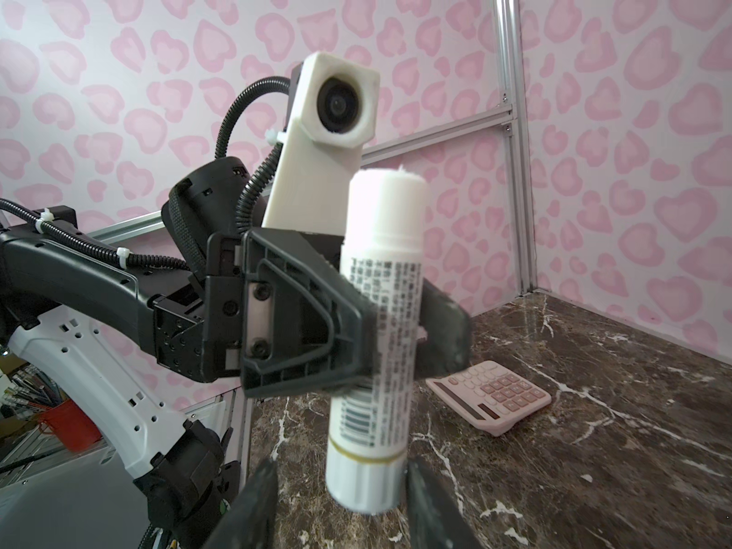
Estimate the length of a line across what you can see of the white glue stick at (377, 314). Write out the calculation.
Actual size ~ 9.0 cm
Edges: (364, 513), (388, 169)
Apparent size = sqrt((388 - 364)**2 + (513 - 169)**2) = 345 px
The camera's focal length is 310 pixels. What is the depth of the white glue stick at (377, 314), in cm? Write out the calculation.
Distance from the camera = focal length * actual size / apparent size = 310 * 9.0 / 345 = 8.1 cm
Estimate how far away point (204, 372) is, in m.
0.141
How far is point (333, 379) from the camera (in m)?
0.083
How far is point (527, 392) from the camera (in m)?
0.462
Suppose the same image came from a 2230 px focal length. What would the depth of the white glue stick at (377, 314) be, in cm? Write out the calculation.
Distance from the camera = focal length * actual size / apparent size = 2230 * 9.0 / 345 = 58.2 cm
